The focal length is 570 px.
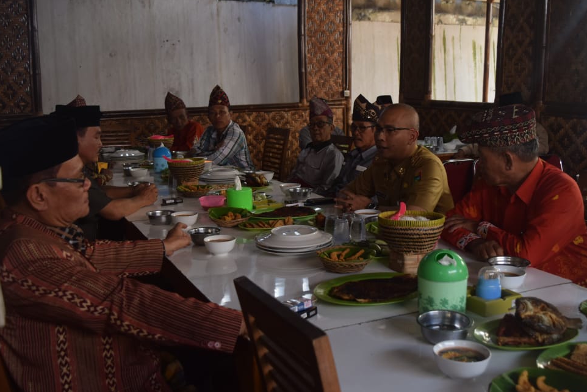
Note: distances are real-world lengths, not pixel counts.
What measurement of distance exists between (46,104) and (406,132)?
572 centimetres

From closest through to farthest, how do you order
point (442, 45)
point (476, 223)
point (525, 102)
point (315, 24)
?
point (476, 223) → point (525, 102) → point (315, 24) → point (442, 45)

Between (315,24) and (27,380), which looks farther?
(315,24)

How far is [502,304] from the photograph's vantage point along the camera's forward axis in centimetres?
155

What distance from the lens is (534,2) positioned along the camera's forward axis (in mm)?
6317

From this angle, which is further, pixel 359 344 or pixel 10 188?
pixel 10 188

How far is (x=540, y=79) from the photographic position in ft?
20.6

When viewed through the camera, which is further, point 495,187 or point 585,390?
point 495,187

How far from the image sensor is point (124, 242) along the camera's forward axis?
2.23 m

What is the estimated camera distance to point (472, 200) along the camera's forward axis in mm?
2599

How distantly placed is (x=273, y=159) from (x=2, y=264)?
4654 mm

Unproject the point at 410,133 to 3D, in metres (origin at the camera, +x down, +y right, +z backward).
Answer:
(-0.33, 0.61, -2.98)

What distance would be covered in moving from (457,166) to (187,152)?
313 cm

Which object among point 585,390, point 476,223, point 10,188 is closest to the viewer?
point 585,390

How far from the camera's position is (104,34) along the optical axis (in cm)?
756

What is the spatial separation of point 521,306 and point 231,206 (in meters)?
1.71

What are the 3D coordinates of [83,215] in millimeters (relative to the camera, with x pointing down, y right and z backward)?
(62, -679, -1854)

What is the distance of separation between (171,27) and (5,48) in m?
2.23

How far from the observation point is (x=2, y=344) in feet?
5.12

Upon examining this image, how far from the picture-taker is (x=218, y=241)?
2.22 meters

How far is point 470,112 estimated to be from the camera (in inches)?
294

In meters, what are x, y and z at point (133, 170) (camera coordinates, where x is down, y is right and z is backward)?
(-0.19, -1.17, -4.21)

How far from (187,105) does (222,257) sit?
20.3ft
